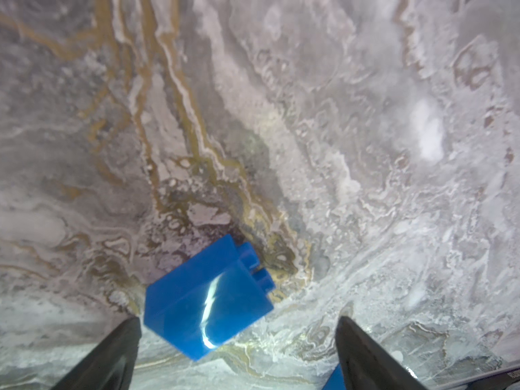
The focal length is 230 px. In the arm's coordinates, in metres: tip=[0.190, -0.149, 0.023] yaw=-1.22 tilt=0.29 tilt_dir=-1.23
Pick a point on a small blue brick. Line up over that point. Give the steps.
Small blue brick: pixel (207, 299)
Where the gripper would land: (237, 328)
Error right in the picture: about -0.012 m
Error up in the picture: about 0.023 m
Picture right, in the arm's axes = (cos(yaw), sin(yaw)) = (cos(-1.22), sin(-1.22)) = (0.344, -0.939)
Picture up, in the arm's axes = (-sin(yaw), cos(yaw)) = (0.939, 0.344)
Move = error right * picture right + error up * picture up = -0.012 * (0.344, -0.939) + 0.023 * (0.939, 0.344) = (0.017, 0.019) m
Target = tip + move = (0.190, -0.149) + (0.017, 0.019) = (0.207, -0.130) m
Length of the move = sqrt(0.017^2 + 0.019^2) = 0.025 m
Lined up already (within 0.02 m)? 0.025 >= 0.02, so no
